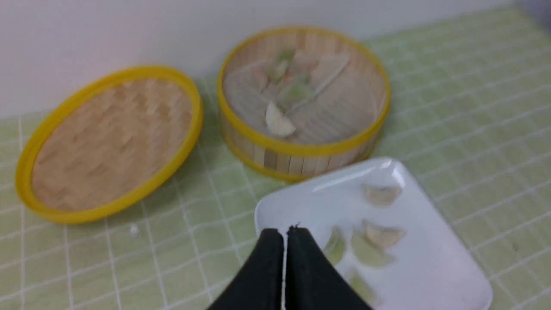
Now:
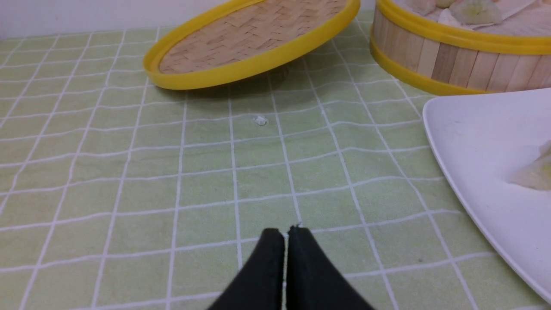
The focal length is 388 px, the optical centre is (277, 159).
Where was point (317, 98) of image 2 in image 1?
[179, 197]
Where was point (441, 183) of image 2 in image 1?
hidden
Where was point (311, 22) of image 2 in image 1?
[163, 128]
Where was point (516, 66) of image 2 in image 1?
[319, 161]
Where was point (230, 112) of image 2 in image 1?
[106, 226]
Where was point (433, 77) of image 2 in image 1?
[265, 166]
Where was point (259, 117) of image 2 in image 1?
[132, 228]
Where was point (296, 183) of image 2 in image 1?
[168, 295]
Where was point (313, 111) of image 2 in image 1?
[177, 214]
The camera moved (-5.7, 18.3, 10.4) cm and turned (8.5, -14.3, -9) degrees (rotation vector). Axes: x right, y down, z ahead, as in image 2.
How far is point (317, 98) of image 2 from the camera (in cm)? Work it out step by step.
In image 1: (179, 197)
Lens distortion: small
Corrected for the turn = (179, 197) rotated by (-8.5, 14.3, 9) degrees = (267, 246)
Shift in y = 246 - 98 = 148 px
Pixels from centre = 246 - 159 = 87 px
Depth = (focal length * move down - pixels from centre * move ahead) / shift = (388 * 18.3 - 87 * 10.4) / 148 = (7100.4 - 904.8) / 148 = 6195.6 / 148 = 41.9 cm
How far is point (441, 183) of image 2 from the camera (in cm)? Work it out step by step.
In image 1: hidden, so can't triangulate
Depth by eye: about 31.9 cm
